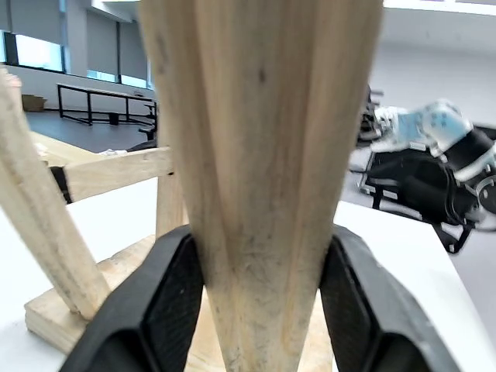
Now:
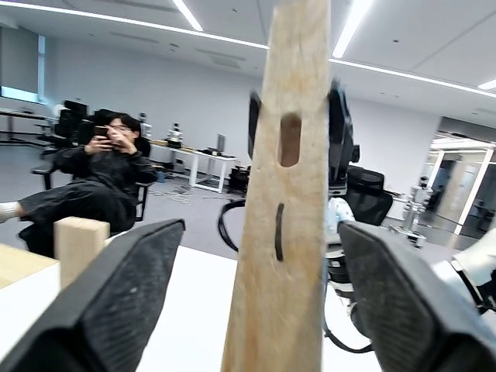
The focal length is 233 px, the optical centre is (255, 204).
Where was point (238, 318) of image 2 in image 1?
moved
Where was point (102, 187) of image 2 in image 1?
hidden
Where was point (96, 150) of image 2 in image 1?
hidden
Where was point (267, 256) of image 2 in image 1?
moved
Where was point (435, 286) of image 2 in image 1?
on the gripper
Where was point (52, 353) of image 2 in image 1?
on the gripper
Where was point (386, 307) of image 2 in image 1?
on the gripper
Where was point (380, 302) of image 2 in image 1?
on the gripper
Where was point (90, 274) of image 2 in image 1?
on the gripper
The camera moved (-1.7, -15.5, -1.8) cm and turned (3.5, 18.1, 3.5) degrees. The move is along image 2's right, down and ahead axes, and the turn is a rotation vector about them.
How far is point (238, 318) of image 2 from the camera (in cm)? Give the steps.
Same point in image 1: it moved, so can't triangulate
Depth: about 9.1 cm
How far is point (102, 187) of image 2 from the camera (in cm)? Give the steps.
Same point in image 1: hidden, so can't triangulate
Depth: about 112.8 cm
